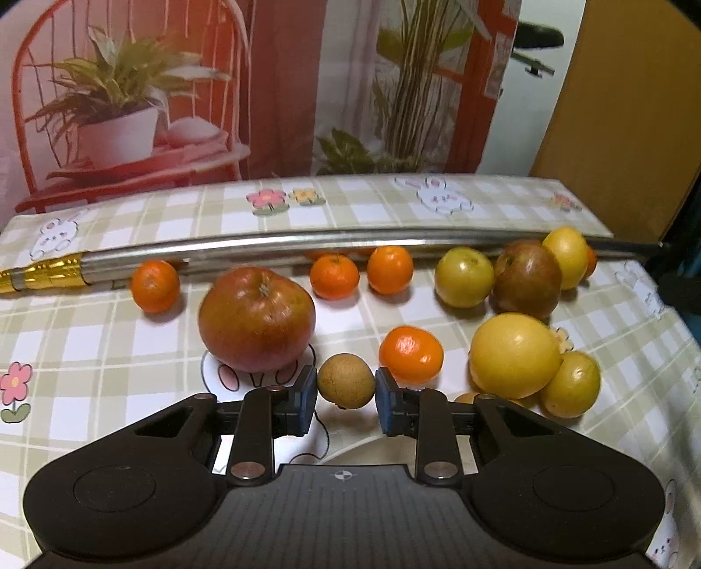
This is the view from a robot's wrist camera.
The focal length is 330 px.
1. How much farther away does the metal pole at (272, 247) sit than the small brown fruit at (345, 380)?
10.0 centimetres
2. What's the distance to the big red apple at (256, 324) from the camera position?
15.4 centimetres
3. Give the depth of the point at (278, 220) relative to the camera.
28.6 centimetres
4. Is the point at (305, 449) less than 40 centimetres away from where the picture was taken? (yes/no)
yes
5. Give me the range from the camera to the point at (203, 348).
18.9 centimetres
